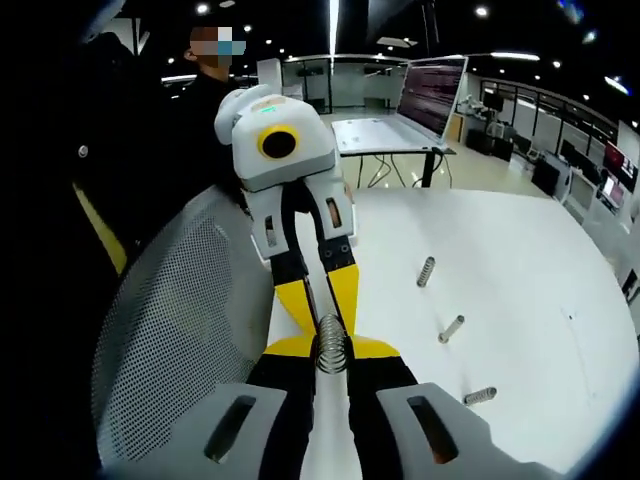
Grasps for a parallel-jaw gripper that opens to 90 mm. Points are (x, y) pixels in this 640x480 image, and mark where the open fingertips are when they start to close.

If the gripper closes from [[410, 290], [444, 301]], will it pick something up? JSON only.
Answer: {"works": false, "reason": "misses"}

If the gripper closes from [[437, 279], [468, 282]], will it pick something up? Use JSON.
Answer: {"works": false, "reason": "misses"}

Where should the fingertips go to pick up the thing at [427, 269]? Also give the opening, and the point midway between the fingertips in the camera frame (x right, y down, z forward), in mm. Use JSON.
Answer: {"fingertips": [[409, 267], [441, 279]], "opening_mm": 53, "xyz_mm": [147, 44, 296]}

